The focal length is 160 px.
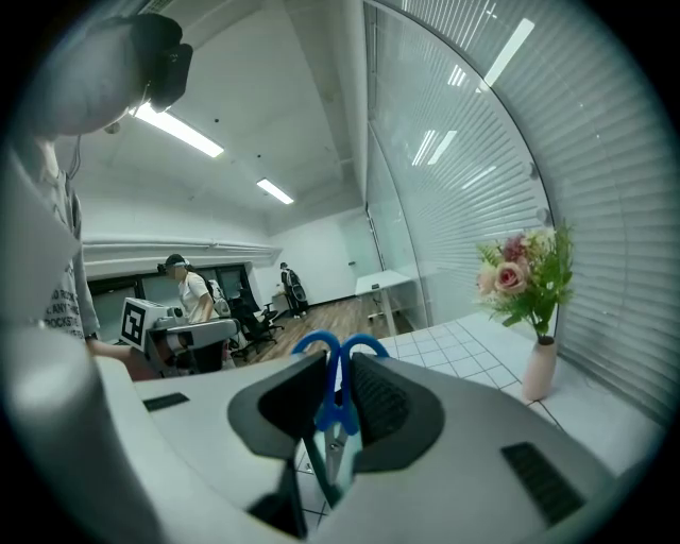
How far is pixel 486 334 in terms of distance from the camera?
40.0 cm

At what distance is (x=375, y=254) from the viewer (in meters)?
4.468

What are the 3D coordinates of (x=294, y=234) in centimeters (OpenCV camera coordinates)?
(-145.4, -120.9, 472.3)

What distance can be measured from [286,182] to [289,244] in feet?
6.086

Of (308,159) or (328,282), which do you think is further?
(328,282)

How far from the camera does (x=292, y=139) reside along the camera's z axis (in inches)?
91.67

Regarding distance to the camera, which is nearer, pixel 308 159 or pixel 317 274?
pixel 308 159

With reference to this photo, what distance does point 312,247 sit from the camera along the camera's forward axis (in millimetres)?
4682

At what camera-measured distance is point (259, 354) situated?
2.481m

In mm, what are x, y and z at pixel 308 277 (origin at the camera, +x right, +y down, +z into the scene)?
(-1024, 128, 4807)

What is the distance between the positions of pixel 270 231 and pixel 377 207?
12.345ft

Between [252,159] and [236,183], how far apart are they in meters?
0.780

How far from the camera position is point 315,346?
2.396m

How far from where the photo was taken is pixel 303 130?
217.9cm

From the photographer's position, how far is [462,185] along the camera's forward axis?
1.551ft

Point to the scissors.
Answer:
(334, 410)

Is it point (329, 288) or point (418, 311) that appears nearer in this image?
point (418, 311)

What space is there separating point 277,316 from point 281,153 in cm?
423.4
